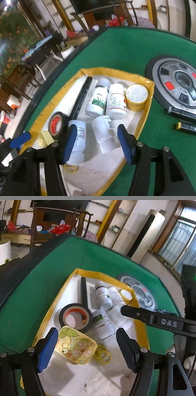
### I want to know how far the yellow cartoon case seen at 77,347 is from the camera.
(A) 20.4 cm
(B) 32.1 cm
(C) 50.5 cm
(D) 13.0 cm
D

### Can you tell me which is farther away, point 115,349 or the black bar seen at 83,292?
(A) the black bar seen at 83,292
(B) point 115,349
A

### If I'm looking through this camera, how far away is the black tape roll seen at 62,318?
(A) 49.6 cm
(B) 16.4 cm
(C) 28.5 cm
(D) 86.2 cm
B

### Camera-to-yellow-rimmed white tray seen at 48,318 range?
(A) 15.1 cm
(B) 25.7 cm
(C) 8.9 cm
A

### farther from camera: the white bottle seen at 117,317 than point 107,244?
(A) No
(B) Yes
A

### Would you say point 121,222 or point 111,363 is farther from the camera?
(A) point 121,222
(B) point 111,363
A

